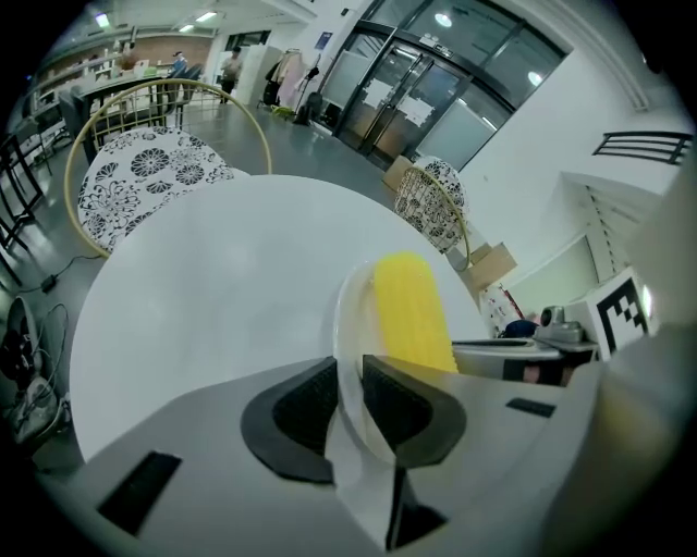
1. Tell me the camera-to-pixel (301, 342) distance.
approximately 11.1 cm
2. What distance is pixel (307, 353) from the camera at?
approximately 10.9 cm
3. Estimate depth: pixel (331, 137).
approximately 285.5 cm
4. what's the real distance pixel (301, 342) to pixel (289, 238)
approximately 9.7 cm
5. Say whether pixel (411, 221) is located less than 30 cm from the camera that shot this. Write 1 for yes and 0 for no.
0
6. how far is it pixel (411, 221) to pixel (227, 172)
approximately 68.2 cm
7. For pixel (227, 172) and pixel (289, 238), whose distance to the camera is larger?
pixel (227, 172)
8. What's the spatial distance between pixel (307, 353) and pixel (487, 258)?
approximately 353.1 cm
